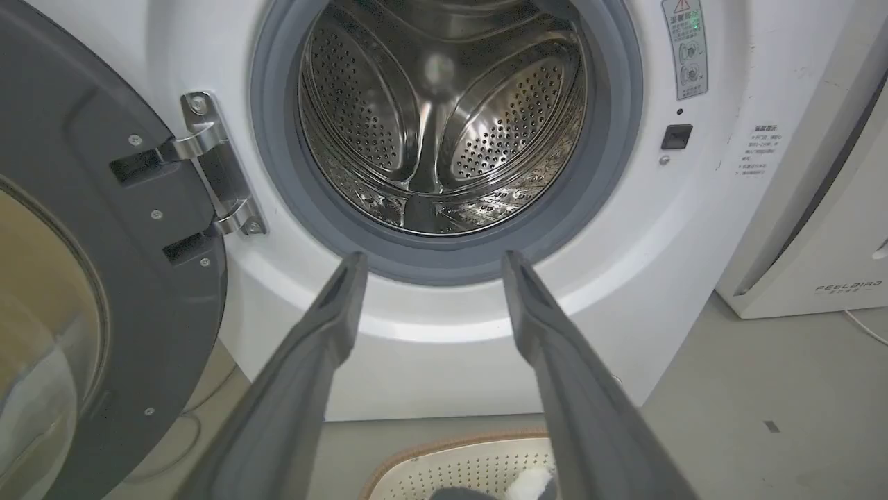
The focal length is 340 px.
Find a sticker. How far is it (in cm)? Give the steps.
Pixel: (766, 137)
Edges: (751, 177), (772, 124)
Span in pixels = √((772 - 751)² + (177 - 124)²) = 57 px
Real span ≈ 4.8 cm
Depth = focal length · real span / span in pixels = 340 · 4.8 / 57 = 28.6 cm
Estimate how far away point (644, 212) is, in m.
0.35
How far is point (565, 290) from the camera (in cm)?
41.4
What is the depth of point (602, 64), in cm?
27.0
